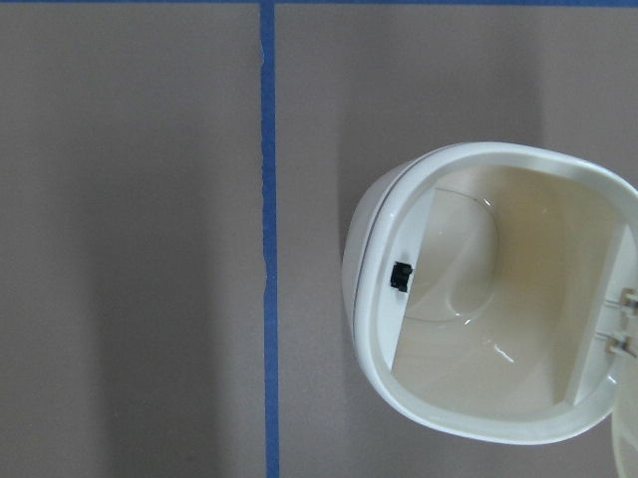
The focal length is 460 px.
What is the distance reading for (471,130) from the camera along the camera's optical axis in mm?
326

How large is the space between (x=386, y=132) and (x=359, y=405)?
0.660ft

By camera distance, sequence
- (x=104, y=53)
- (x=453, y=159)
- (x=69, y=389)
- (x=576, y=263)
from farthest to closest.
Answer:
(x=69, y=389)
(x=104, y=53)
(x=576, y=263)
(x=453, y=159)

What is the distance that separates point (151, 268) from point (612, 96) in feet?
1.150

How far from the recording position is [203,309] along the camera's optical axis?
0.333 m

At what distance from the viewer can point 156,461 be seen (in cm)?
34.4

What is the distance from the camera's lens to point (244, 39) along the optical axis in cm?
31.3

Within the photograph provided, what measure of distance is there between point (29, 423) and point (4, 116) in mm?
222

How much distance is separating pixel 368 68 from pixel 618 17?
180 mm

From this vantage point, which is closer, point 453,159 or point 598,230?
point 453,159

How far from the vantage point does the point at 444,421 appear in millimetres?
208

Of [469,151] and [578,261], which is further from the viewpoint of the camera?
[578,261]

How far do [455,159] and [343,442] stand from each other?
0.248 metres

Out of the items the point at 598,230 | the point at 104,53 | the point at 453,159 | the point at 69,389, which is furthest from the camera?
the point at 69,389

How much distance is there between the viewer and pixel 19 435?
339 mm

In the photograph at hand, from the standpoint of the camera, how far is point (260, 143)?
32.2 cm

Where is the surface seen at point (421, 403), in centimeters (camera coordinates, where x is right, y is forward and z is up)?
(4.5, 20.7, -7.5)

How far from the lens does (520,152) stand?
0.190 m

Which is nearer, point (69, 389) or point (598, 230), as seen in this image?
point (598, 230)

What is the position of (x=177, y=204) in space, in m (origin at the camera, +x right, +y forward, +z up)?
(-0.100, 0.324, 0.023)

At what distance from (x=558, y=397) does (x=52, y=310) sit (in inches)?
12.89

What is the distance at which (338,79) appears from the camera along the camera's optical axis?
1.045 feet

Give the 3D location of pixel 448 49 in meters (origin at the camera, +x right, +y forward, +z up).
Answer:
(0.088, 0.319, 0.130)
